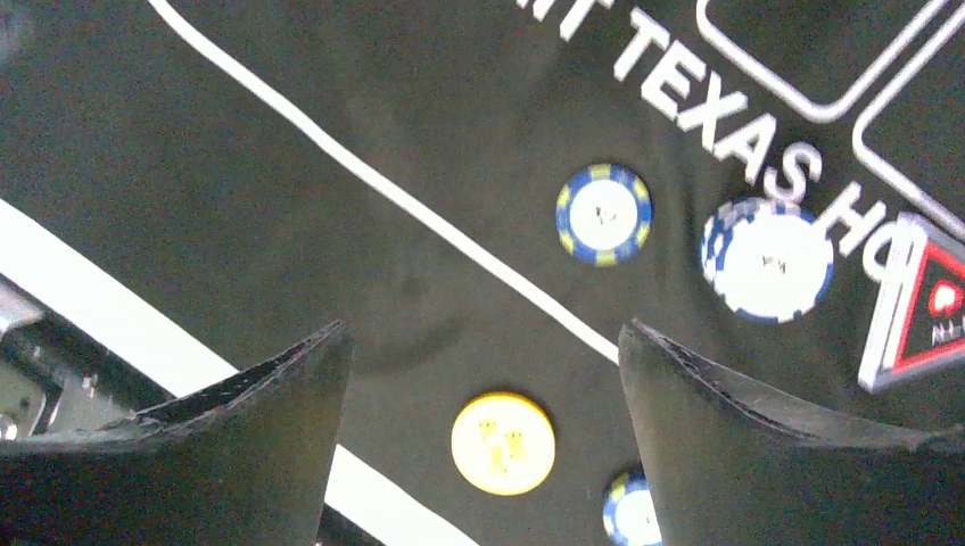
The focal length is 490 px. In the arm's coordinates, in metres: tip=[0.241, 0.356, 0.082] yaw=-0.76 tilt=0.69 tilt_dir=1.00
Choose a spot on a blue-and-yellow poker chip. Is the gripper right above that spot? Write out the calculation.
Blue-and-yellow poker chip: pixel (604, 209)
Going straight down, the gripper lands at: (512, 277)
Error right in the picture ≈ 0.040 m
Error up in the picture ≈ 0.031 m
Picture right, in the arm's axes = (cos(yaw), sin(yaw)) = (cos(-0.76), sin(-0.76)) = (0.725, -0.689)
Picture up, in the arm's axes = (-sin(yaw), cos(yaw)) = (0.689, 0.725)
Move = error right × picture right + error up × picture up = 0.040 × (0.725, -0.689) + 0.031 × (0.689, 0.725) = (0.050, -0.005) m
Goal = tip + move = (0.241, 0.356) + (0.050, -0.005) = (0.291, 0.351) m
Length of the move = √(0.050² + (-0.005)²) = 0.050 m
Lined up (within 0.02 m)? 0.050 ≥ 0.02, so no
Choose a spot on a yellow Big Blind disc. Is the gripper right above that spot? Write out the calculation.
Yellow Big Blind disc: pixel (504, 440)
Going straight down, the gripper lands at: (512, 277)
Error right in the picture ≈ -0.003 m
Error up in the picture ≈ -0.080 m
Picture right, in the arm's axes = (cos(yaw), sin(yaw)) = (cos(-0.76), sin(-0.76)) = (0.725, -0.689)
Picture up, in the arm's axes = (-sin(yaw), cos(yaw)) = (0.689, 0.725)
Move = error right × picture right + error up × picture up = -0.003 × (0.725, -0.689) + (-0.080) × (0.689, 0.725) = (-0.057, -0.056) m
Goal = tip + move = (0.241, 0.356) + (-0.057, -0.056) = (0.184, 0.300) m
Length of the move = √((-0.057)² + (-0.056)²) = 0.080 m
Lined up (within 0.02 m)? 0.080 ≥ 0.02, so no
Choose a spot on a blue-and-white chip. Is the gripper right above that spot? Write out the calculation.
Blue-and-white chip: pixel (772, 262)
Going straight down, the gripper lands at: (512, 277)
Error right in the picture ≈ 0.099 m
Error up in the picture ≈ 0.015 m
Picture right, in the arm's axes = (cos(yaw), sin(yaw)) = (cos(-0.76), sin(-0.76)) = (0.725, -0.689)
Picture up, in the arm's axes = (-sin(yaw), cos(yaw)) = (0.689, 0.725)
Move = error right × picture right + error up × picture up = 0.099 × (0.725, -0.689) + 0.015 × (0.689, 0.725) = (0.082, -0.057) m
Goal = tip + move = (0.241, 0.356) + (0.082, -0.057) = (0.323, 0.299) m
Length of the move = √(0.082² + (-0.057)²) = 0.100 m
Lined up (within 0.02 m)? 0.100 ≥ 0.02, so no
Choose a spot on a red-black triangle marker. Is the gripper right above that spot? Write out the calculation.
Red-black triangle marker: pixel (916, 336)
Going straight down, the gripper lands at: (512, 277)
Error right in the picture ≈ 0.165 m
Error up in the picture ≈ -0.018 m
Picture right, in the arm's axes = (cos(yaw), sin(yaw)) = (cos(-0.76), sin(-0.76)) = (0.725, -0.689)
Picture up, in the arm's axes = (-sin(yaw), cos(yaw)) = (0.689, 0.725)
Move = error right × picture right + error up × picture up = 0.165 × (0.725, -0.689) + (-0.018) × (0.689, 0.725) = (0.107, -0.127) m
Goal = tip + move = (0.241, 0.356) + (0.107, -0.127) = (0.348, 0.229) m
Length of the move = √(0.107² + (-0.127)²) = 0.166 m
Lined up (within 0.02 m)? 0.166 ≥ 0.02, so no
